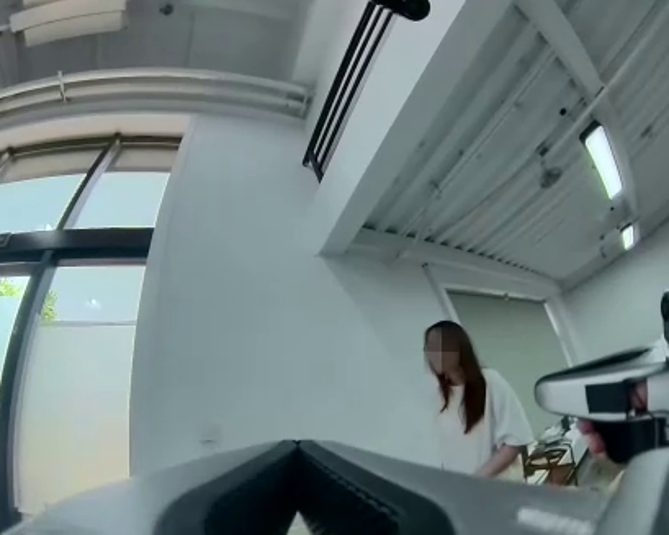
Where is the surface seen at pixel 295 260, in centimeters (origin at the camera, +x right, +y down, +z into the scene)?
(-27.3, -5.0, 173.1)

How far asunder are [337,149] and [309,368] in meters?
1.42

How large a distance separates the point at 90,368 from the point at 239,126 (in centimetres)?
295.8

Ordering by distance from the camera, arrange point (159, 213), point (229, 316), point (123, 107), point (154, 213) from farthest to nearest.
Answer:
point (123, 107) > point (154, 213) > point (159, 213) > point (229, 316)

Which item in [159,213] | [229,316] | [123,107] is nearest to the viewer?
[229,316]

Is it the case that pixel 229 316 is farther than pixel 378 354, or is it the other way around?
pixel 378 354

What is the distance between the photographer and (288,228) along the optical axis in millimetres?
1912

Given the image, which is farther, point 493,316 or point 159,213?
point 493,316

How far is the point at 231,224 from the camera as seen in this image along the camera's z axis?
1707 millimetres

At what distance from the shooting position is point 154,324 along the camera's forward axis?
105.6 cm

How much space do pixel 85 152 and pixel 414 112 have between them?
3.60 meters

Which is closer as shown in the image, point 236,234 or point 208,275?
point 208,275

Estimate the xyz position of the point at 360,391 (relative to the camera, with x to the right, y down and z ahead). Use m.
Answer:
(0.171, 0.714, 1.321)

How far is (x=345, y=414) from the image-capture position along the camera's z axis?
1202 mm

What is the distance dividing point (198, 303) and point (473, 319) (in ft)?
8.65

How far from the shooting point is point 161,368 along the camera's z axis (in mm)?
944

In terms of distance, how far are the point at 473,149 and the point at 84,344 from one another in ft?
9.66

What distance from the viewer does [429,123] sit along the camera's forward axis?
3.949 feet

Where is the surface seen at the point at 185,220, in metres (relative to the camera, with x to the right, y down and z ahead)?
(-1.040, -0.375, 1.570)

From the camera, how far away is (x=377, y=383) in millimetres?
1399

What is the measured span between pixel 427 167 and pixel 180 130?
2.95 metres

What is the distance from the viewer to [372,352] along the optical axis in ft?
5.00

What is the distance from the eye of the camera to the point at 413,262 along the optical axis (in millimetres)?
2324
